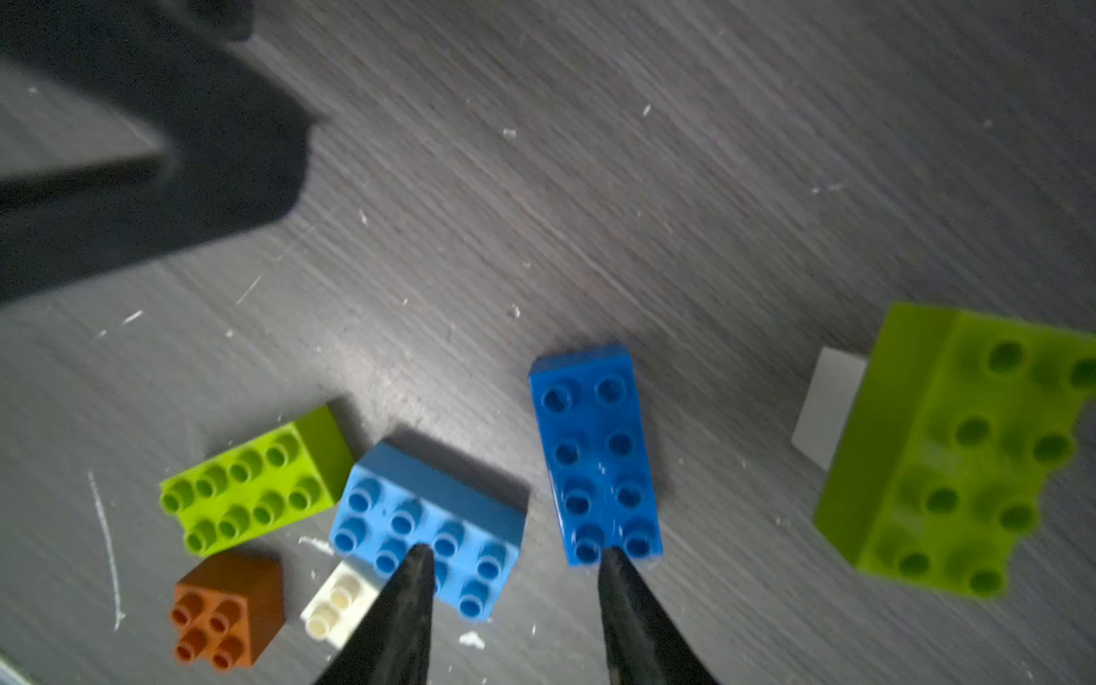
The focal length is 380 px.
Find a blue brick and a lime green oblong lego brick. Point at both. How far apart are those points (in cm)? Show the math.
Blue brick: at (584, 383), depth: about 11.2 cm
Lime green oblong lego brick: at (275, 479), depth: about 13.5 cm
Gap across the image: about 11.1 cm
Depth gap = 13.5 - 11.2 = 2.3 cm
Distance = sqrt(gap across the image^2 + depth gap^2) = sqrt(11.1^2 + 2.3^2) = 11.3 cm
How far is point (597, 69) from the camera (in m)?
0.115
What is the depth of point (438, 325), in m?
0.136
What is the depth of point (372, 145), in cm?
12.7
